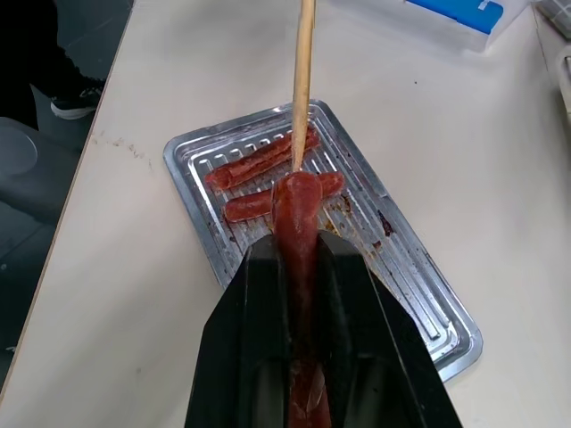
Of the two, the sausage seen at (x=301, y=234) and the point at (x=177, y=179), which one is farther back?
the point at (x=177, y=179)
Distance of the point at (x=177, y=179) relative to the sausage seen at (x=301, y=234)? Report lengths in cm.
17.5 cm
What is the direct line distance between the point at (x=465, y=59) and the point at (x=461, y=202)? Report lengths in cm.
15.8 cm
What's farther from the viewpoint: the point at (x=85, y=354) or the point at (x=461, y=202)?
the point at (x=461, y=202)
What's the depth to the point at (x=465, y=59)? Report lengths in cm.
33.3 cm
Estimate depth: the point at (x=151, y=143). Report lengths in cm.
26.1 cm
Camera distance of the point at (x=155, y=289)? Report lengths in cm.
22.0 cm
